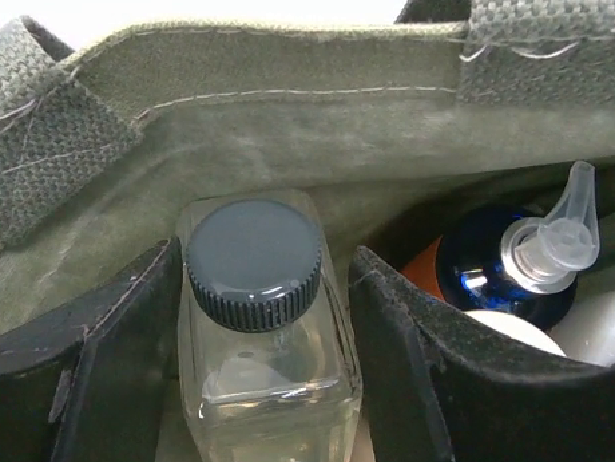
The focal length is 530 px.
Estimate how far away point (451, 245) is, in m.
0.215
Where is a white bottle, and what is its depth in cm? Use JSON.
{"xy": [614, 326], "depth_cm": 17.7}
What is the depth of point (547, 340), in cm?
13.2
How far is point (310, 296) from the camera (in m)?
0.133
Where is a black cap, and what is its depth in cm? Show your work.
Position in the image: (254, 252)
Edges: (186, 266), (320, 266)
Span in pixels = 320 − 186 = 134 px
True span ≈ 3.3 cm
Distance = focal length × true span / span in pixels = 530 × 3.3 / 134 = 13.1 cm
